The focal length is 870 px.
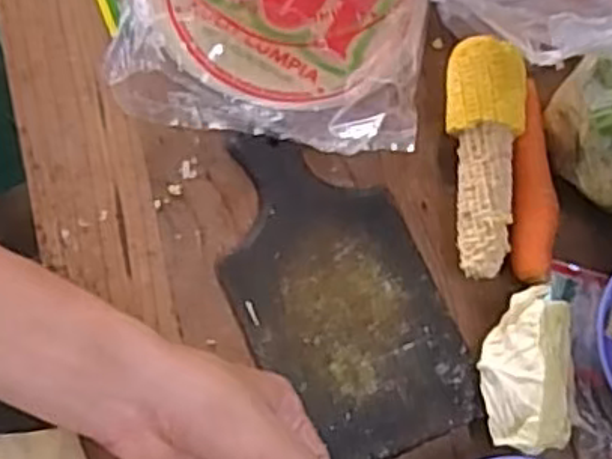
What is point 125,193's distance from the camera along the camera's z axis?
0.651 metres

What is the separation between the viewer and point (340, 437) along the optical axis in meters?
0.612

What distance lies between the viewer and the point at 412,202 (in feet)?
2.219

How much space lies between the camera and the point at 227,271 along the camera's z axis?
646 mm

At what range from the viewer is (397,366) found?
62.9 cm

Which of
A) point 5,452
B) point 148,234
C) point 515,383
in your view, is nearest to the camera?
point 5,452

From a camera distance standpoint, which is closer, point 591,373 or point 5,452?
point 5,452

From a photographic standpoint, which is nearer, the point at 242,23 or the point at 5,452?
the point at 5,452

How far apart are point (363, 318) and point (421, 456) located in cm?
10.8

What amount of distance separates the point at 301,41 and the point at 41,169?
0.715ft

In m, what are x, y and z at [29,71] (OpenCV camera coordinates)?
(-0.211, -0.120, 0.676)

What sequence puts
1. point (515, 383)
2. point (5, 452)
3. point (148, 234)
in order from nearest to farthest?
point (5, 452)
point (515, 383)
point (148, 234)

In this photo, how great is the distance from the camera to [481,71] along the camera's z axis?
639 millimetres

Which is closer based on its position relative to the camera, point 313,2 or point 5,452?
point 5,452

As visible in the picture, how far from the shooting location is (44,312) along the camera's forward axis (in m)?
0.375

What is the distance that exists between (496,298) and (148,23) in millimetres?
330

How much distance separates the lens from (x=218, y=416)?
0.379 meters

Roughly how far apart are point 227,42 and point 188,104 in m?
0.060

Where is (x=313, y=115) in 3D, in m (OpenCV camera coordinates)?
(0.006, -0.088, 0.671)

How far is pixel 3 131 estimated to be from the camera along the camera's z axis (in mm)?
1099

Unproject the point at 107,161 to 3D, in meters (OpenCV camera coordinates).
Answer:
(-0.147, -0.050, 0.654)

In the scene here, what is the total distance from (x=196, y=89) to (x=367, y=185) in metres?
0.150

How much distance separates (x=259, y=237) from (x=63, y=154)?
0.520ft
